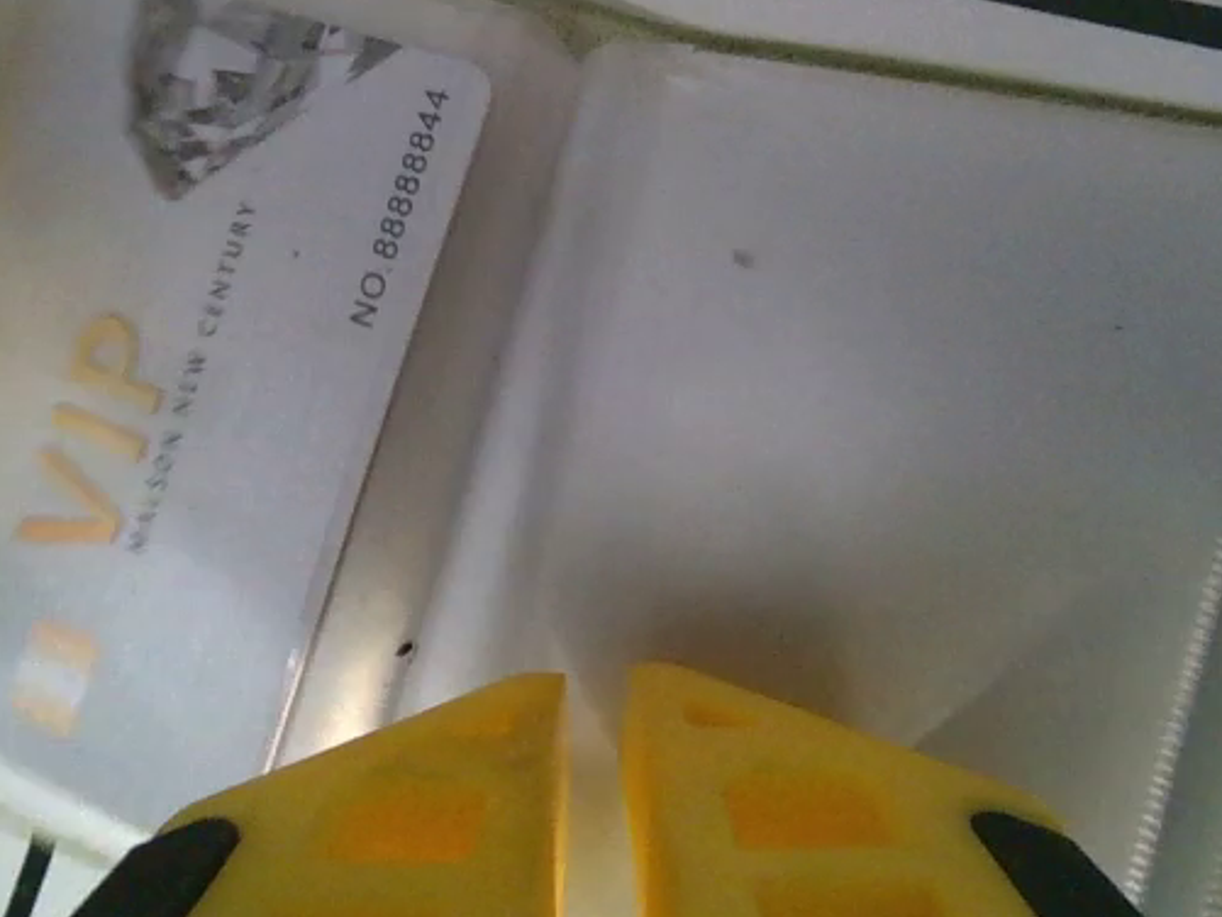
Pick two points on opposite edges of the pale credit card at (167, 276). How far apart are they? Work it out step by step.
True size ≈ 9.1 cm
Opposite edges: (8, 759), (257, 3)
Apparent size = √((257 − 8)² + (759 − 3)²) = 796 px
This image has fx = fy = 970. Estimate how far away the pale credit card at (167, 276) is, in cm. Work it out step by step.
Distance from the camera = focal length × true size / apparent size = 970 × 9.1 / 796 = 11.1 cm
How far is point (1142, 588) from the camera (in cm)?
8.1
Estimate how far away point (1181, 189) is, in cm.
8.4
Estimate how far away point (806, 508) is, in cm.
9.1
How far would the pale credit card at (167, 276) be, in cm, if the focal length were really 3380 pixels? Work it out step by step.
Distance from the camera = focal length × true size / apparent size = 3380 × 9.1 / 796 = 38.6 cm
